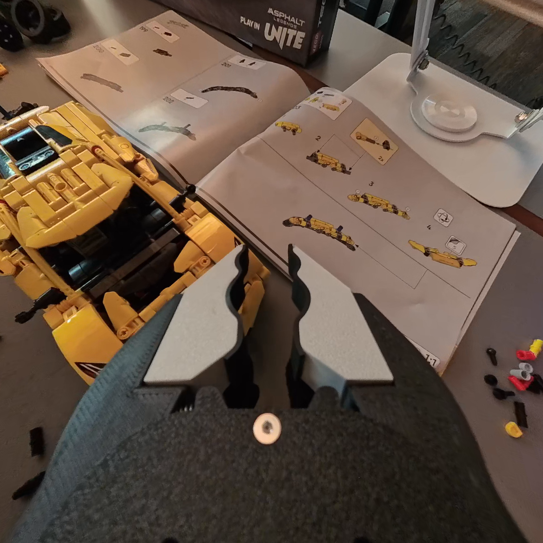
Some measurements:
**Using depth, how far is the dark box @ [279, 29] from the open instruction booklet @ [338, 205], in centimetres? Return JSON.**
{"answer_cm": 24.6}

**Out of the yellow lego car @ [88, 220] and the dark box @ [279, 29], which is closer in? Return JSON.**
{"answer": "yellow lego car"}

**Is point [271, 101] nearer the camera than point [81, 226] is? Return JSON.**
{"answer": false}

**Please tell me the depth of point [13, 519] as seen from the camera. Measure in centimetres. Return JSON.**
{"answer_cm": 13.7}

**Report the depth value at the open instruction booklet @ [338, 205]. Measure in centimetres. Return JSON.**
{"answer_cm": 21.9}

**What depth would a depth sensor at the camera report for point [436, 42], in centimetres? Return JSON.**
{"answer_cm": 153.0}

